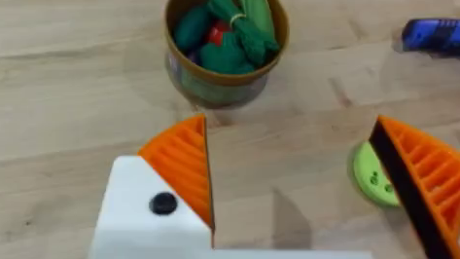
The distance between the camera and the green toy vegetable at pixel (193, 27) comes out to 34 centimeters.
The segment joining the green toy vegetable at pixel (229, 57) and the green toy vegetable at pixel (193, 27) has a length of 5 centimeters.
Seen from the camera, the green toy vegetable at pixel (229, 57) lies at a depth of 32 centimeters.
